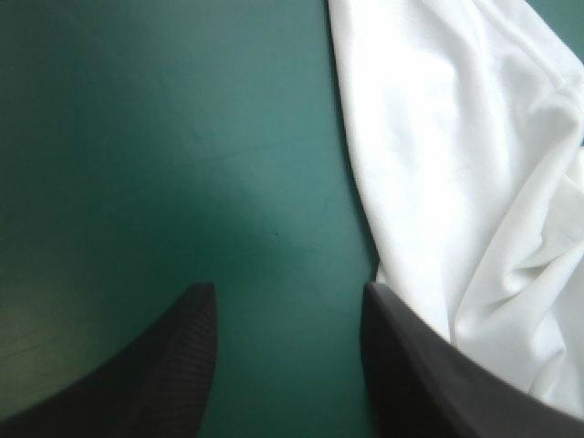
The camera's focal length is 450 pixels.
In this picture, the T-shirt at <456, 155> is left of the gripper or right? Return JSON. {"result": "right"}
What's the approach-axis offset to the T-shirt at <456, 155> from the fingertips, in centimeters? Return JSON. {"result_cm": 14.7}
